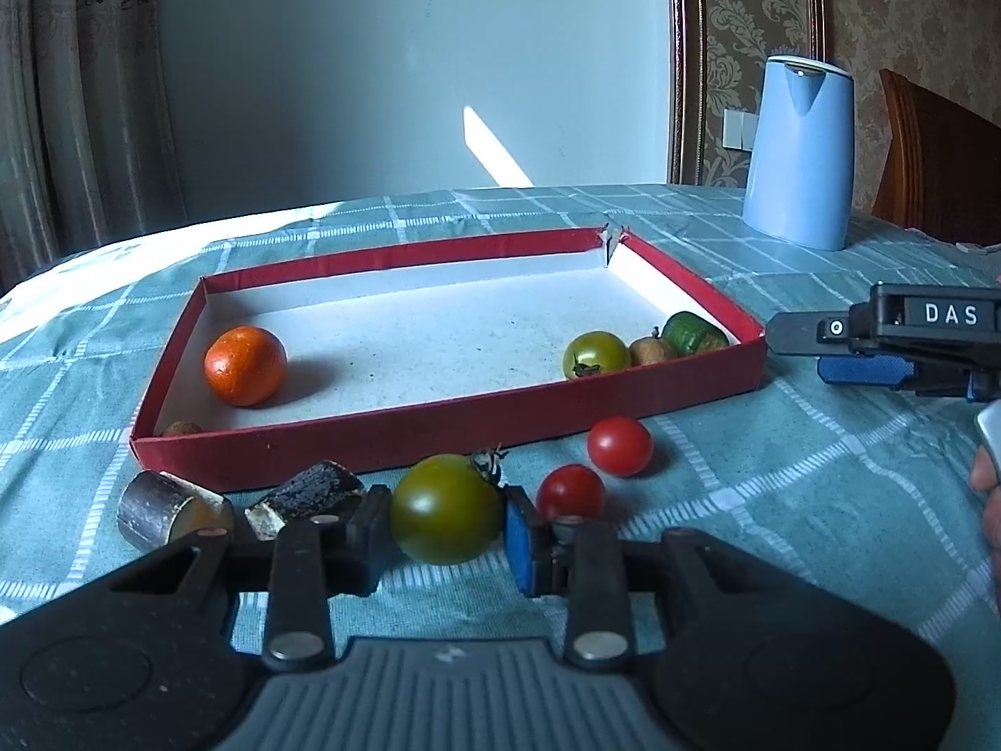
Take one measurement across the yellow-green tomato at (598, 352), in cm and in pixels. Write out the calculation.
Real size ≈ 3.2 cm
Edges: (562, 358), (626, 348)
Apparent size = √((626 − 562)² + (358 − 348)²) = 65 px
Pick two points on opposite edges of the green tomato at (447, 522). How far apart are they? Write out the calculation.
Real size ≈ 3.0 cm
Edges: (447, 454), (447, 565)
Apparent size = 565 − 454 = 111 px
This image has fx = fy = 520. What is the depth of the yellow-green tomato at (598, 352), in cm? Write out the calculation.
Distance = focal length × real size / apparent size = 520 × 3.2 / 65 = 25.6 cm
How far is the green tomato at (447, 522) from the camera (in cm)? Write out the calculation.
Distance = focal length × real size / apparent size = 520 × 3.0 / 111 = 14.1 cm
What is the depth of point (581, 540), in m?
0.091
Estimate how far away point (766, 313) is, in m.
0.334
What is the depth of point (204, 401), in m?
0.256
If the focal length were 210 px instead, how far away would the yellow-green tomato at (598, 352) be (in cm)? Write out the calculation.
Distance = focal length × real size / apparent size = 210 × 3.2 / 65 = 10.3 cm
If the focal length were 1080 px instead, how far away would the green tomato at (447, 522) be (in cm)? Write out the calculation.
Distance = focal length × real size / apparent size = 1080 × 3.0 / 111 = 29.2 cm
